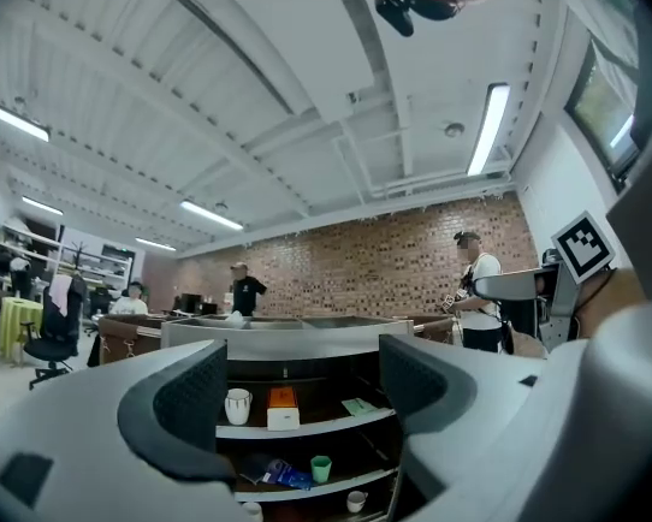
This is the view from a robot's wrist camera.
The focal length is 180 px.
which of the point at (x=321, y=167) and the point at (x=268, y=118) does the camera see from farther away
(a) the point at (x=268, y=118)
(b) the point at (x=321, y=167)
(b)

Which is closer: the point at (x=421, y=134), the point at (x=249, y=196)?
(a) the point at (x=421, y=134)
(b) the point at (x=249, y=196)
(a)

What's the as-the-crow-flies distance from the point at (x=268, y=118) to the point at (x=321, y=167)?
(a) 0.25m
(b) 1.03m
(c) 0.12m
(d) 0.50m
(b)

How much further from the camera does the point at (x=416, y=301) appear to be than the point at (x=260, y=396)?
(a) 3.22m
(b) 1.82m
(b)

